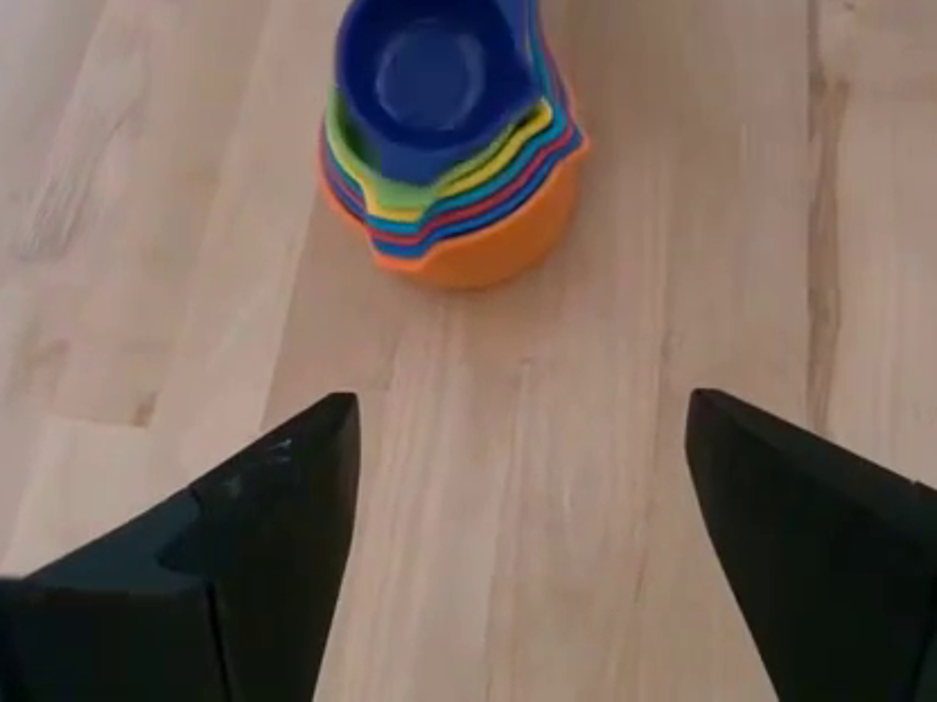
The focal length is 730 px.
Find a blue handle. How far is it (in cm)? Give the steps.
Position in the image: (436, 80)
Edges: (338, 39), (521, 34)
Size in pixels = √((521 - 338)² + (39 - 34)²) = 183 px
Actual size ≈ 5.7 cm
Depth = focal length × actual size / size in pixels = 730 × 5.7 / 183 = 22.7 cm
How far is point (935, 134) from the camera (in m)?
0.253
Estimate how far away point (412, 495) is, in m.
0.250
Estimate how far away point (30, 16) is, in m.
0.374
